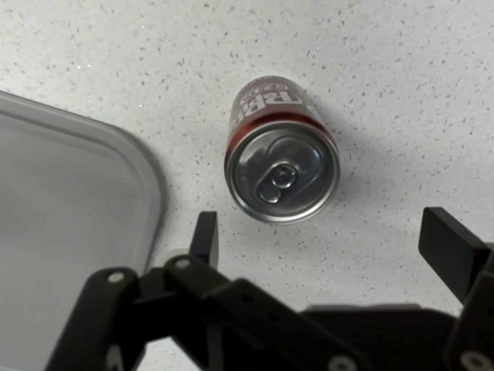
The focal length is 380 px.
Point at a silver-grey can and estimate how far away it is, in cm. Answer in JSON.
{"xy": [280, 155], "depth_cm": 17.5}
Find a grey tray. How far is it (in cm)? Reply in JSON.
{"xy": [40, 194], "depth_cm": 29.4}
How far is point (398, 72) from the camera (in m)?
0.26
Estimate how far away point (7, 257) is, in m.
0.32
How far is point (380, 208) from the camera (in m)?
0.31
